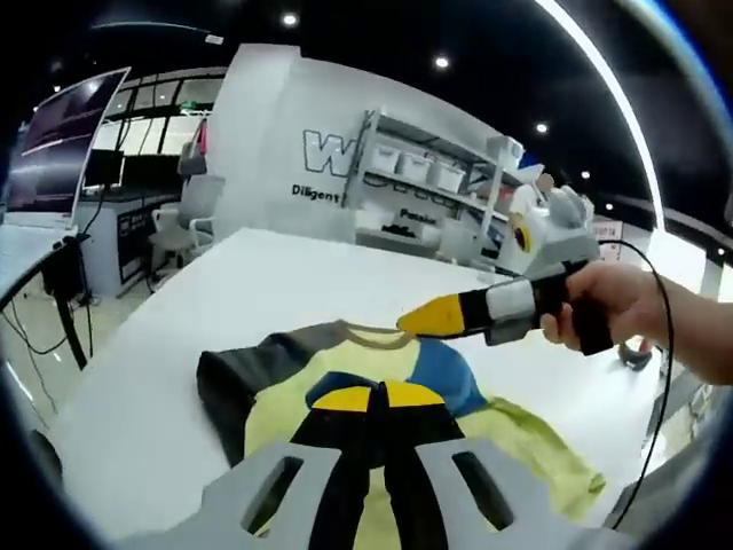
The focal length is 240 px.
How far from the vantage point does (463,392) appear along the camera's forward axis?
28.3 cm

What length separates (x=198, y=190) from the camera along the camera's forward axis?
1.614 metres

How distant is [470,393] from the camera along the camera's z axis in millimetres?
281

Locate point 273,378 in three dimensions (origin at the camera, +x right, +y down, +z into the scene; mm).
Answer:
(-104, 110, 225)

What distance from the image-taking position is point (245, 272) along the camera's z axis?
1.633 feet

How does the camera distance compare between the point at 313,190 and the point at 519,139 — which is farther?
the point at 519,139

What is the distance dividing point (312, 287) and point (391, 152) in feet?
6.443

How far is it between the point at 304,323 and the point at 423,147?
293.9cm

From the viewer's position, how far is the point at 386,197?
275.9 centimetres

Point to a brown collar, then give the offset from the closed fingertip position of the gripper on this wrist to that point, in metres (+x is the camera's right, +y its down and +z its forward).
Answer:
(372, 335), offset (0.004, 0.047, 0.261)

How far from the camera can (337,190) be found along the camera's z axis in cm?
257.8

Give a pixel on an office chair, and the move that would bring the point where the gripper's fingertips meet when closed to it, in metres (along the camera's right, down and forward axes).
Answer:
[172, 229], offset (-1.675, -0.427, 1.383)

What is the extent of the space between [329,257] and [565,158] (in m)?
4.753

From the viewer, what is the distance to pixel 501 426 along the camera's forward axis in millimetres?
227

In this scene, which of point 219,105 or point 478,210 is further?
point 478,210

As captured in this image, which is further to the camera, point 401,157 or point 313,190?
point 313,190

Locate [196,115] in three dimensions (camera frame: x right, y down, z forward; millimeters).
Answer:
(-2312, -2099, 2038)

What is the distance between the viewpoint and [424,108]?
8.227 ft

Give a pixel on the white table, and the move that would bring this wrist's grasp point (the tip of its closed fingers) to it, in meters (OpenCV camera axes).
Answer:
(286, 275), offset (-0.195, -0.048, 0.418)

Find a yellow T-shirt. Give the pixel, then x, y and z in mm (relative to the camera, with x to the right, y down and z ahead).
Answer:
(275,403), at (-90, 121, 191)

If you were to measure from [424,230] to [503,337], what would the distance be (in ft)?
7.807
